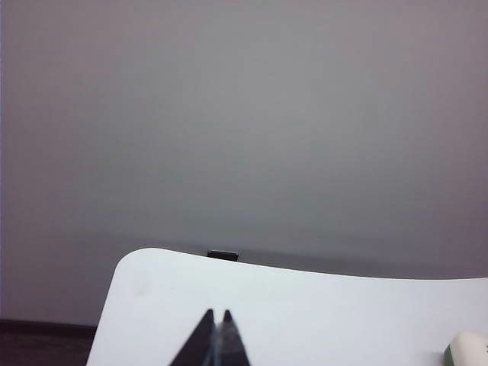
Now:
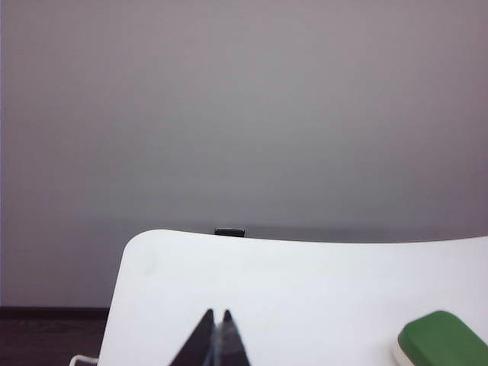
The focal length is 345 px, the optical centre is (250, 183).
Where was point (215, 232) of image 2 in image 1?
[208, 254]
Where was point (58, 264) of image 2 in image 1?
[42, 276]
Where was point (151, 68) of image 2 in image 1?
[159, 84]
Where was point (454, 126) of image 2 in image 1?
[454, 165]
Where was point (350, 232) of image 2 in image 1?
[346, 264]
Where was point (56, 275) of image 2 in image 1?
[38, 288]
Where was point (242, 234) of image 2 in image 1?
[236, 258]
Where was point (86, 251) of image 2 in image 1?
[73, 265]
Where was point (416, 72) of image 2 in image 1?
[420, 109]
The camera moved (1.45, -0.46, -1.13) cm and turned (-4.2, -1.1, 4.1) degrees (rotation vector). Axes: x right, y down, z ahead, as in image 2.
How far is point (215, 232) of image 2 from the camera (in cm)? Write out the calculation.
Match in image 1: (208, 254)
Lens distortion: small
Corrected for the turn = (208, 254) rotated by (4.2, 1.1, -4.1) degrees = (219, 230)
Disparity in x = 219 - 215 = 4 px, too small to triangulate
Depth ≈ 98.2 cm
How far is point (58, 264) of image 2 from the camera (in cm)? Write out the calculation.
Match in image 1: (42, 276)
Lens distortion: small
Corrected for the turn = (42, 276) rotated by (4.2, 1.1, -4.1) degrees = (61, 262)
Disparity in x = 61 - 58 = 3 px, too small to triangulate
Depth ≈ 101.4 cm
